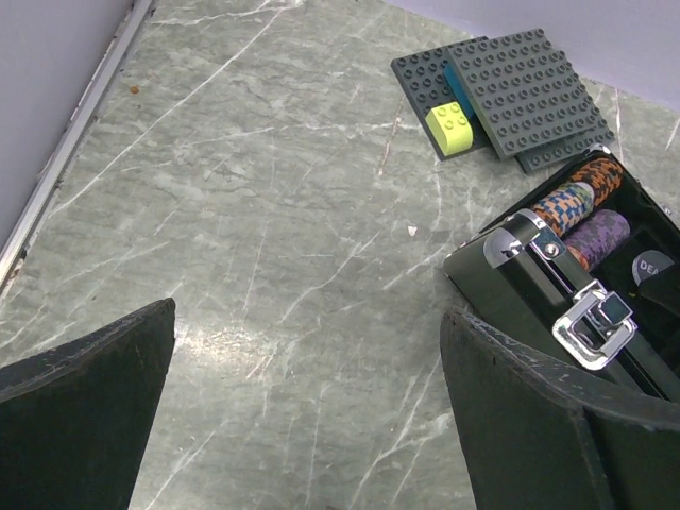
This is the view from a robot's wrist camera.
**Range to the point at x=669, y=189? Reply in plain English.**
The z-distance from the camera to the point at x=669, y=189 is 54.5 cm.

**Of the point at x=20, y=342 and the point at x=447, y=291, which has the smaller depth? Reply in plain English.**
The point at x=20, y=342 and the point at x=447, y=291 differ in depth, and the closer of them is the point at x=20, y=342.

**What's the range from the camera to the point at x=435, y=413? Reply in plain English.**
The scene depth at the point at x=435, y=413 is 41.5 cm.

**Compute the depth of the point at x=325, y=270 in camera coordinates. Reply in plain English.**
Relative to the camera, the point at x=325, y=270 sits at a depth of 43.4 cm.

**Estimate, in the real 3D scene, the distance from the point at x=27, y=163 to the point at x=669, y=189. Reply in plain English.**
Measured point to point, the point at x=27, y=163 and the point at x=669, y=189 are 68.8 cm apart.

**From where this photo was taken, how far away is the point at x=234, y=266? Reply in plain English.**
In this image, the depth of the point at x=234, y=266 is roughly 41.7 cm.

**What's the range from the camera to the point at x=27, y=163? Reply in plain English.**
The scene depth at the point at x=27, y=163 is 41.0 cm.

